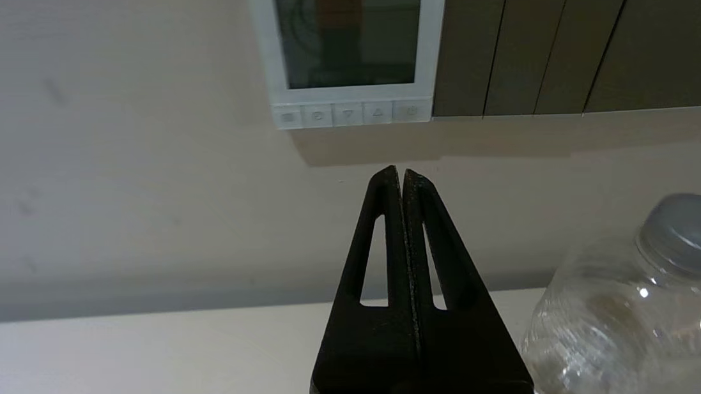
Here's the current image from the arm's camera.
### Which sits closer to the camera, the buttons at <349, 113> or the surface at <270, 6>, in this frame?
The surface at <270, 6>

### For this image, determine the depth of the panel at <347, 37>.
About 19.7 cm

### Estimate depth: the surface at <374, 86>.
About 21.6 cm

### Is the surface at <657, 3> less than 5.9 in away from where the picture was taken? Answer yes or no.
No

